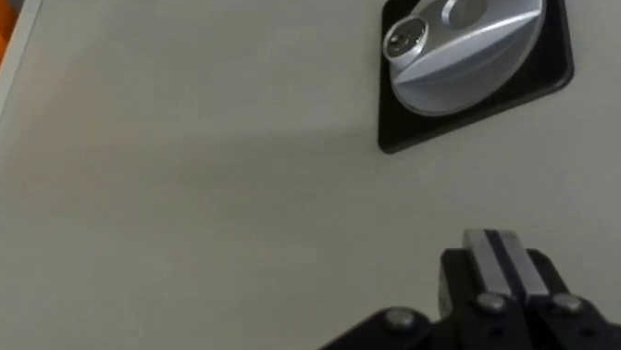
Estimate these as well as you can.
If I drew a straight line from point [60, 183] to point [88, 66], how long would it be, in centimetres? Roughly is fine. 13
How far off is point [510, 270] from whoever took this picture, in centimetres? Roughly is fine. 14
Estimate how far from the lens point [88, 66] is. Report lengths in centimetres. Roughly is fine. 61
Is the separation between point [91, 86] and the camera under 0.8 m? Yes
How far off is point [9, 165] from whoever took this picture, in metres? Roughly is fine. 0.63
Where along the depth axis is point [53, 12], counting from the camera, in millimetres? 727
